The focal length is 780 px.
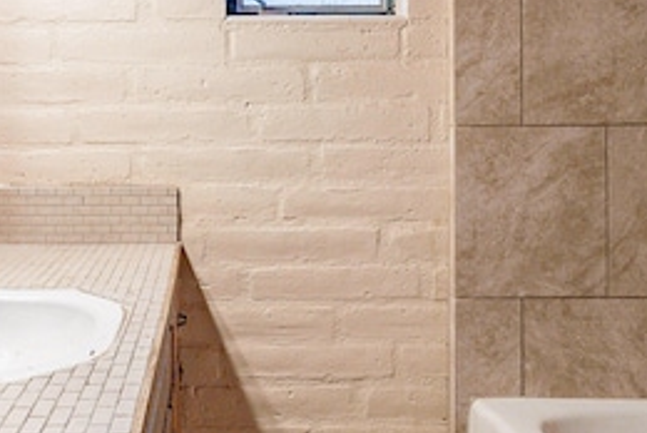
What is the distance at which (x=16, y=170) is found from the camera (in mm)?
2192

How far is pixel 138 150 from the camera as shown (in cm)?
220

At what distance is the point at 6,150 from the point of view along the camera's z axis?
219cm

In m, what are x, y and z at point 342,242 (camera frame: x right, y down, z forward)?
(0.05, 0.07, 2.27)

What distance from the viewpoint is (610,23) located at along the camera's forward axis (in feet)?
6.90

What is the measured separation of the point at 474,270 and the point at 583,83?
0.59 meters

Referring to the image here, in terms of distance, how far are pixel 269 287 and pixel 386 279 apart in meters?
0.34

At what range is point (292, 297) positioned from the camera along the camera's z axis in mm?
2287

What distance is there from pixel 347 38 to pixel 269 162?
42 centimetres

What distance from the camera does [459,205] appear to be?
7.13 ft

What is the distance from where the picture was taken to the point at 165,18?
2149mm

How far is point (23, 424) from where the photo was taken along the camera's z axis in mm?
1017

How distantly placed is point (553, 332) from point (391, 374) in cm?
47

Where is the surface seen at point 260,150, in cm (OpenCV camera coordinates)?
(-18, -19, 222)

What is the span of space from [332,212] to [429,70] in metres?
0.49

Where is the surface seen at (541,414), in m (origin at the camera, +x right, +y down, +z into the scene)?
(0.55, 0.49, 2.09)

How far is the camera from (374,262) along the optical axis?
89.7 inches

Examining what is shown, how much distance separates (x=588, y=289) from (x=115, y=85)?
143 centimetres
